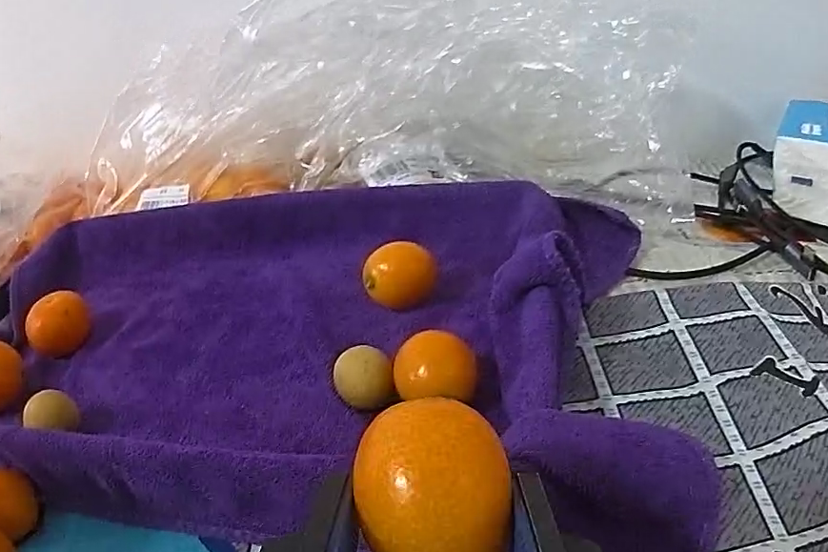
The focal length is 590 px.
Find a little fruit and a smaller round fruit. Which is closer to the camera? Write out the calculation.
Little fruit: at (428, 472), depth ≈ 10.4 cm
Smaller round fruit: at (364, 373), depth ≈ 21.7 cm
Depths: 10.4 < 21.7
Answer: little fruit
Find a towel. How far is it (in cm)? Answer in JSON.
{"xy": [216, 420], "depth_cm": 23.0}
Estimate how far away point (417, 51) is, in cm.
38.0
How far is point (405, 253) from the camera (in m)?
0.268
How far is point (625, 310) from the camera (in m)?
0.264
